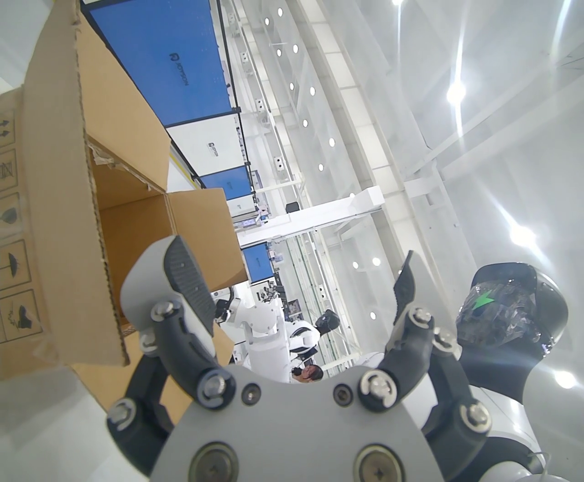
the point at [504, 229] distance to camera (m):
3.3
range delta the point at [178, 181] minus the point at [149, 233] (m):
2.8
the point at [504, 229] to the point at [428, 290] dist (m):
4.5
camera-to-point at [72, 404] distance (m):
0.3
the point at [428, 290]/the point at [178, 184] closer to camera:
point at [428, 290]
